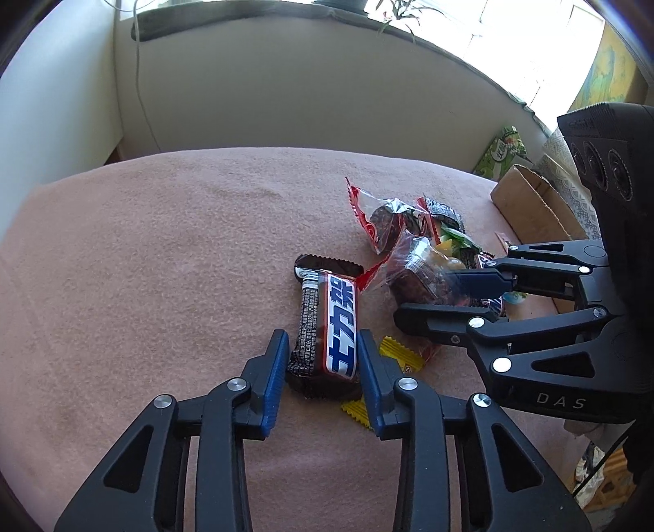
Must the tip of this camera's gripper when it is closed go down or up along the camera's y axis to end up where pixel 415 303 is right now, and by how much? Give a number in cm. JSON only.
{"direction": "up", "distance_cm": 1.8}

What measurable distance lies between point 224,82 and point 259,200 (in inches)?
18.31

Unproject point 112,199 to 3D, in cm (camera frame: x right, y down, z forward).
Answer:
(-17.5, -6.0, 14.8)

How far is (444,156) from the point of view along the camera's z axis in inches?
29.47

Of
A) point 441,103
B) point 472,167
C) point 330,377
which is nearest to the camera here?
point 330,377

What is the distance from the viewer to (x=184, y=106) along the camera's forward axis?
42.1 cm

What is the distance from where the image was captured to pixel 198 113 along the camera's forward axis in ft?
1.472

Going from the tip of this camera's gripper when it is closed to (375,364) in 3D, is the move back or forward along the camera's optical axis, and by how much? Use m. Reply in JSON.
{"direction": "back", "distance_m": 0.039}

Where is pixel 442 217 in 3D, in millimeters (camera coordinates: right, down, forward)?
(111, -50, 212)

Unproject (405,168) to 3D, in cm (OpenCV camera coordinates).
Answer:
(9.4, -11.7, 25.8)

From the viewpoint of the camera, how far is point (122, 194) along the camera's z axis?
0.152 meters

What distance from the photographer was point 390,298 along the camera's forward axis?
156 millimetres

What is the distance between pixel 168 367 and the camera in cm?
10.2

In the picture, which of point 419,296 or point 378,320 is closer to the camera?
point 419,296

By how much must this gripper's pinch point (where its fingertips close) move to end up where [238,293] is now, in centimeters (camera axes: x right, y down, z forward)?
(-4.6, -2.3, 0.4)

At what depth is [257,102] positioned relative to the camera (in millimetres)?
476

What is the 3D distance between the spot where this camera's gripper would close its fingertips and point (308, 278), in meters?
0.032

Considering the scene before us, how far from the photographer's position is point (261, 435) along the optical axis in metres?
0.065

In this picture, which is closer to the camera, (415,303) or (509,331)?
(509,331)

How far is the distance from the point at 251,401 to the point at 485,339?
0.293 ft

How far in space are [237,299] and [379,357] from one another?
0.266 feet

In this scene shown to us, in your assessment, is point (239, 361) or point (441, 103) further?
point (441, 103)

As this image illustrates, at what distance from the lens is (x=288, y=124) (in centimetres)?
55.0

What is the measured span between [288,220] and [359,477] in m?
0.164

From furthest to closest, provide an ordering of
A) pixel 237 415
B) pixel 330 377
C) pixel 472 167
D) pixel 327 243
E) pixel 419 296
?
1. pixel 472 167
2. pixel 327 243
3. pixel 419 296
4. pixel 330 377
5. pixel 237 415

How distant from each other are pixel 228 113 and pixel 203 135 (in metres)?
0.085

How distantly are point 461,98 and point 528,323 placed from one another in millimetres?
807
